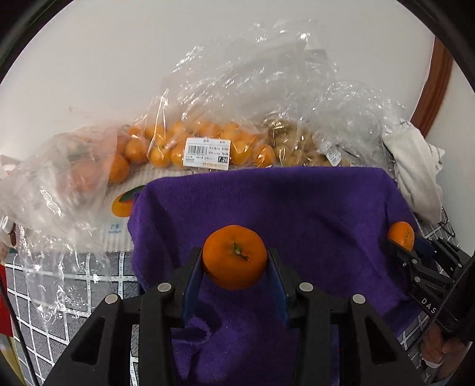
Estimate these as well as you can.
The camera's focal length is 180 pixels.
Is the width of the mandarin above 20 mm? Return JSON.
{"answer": true}

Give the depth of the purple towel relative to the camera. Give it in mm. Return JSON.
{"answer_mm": 192}

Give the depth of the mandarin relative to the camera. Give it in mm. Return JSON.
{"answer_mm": 101}

